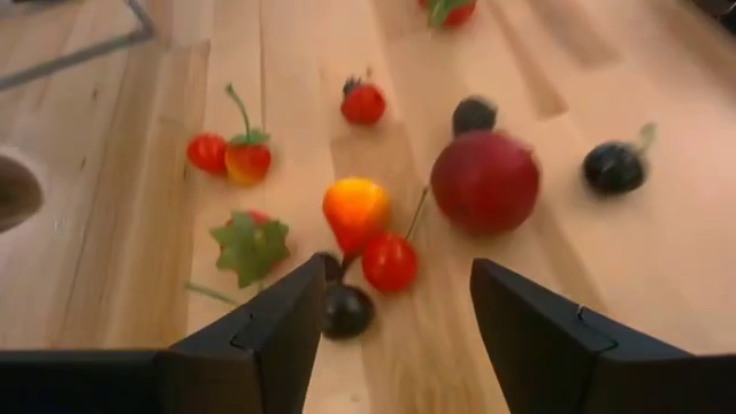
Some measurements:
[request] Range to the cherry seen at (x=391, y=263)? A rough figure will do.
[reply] 16 centimetres
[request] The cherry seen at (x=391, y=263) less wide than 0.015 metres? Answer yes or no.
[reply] no
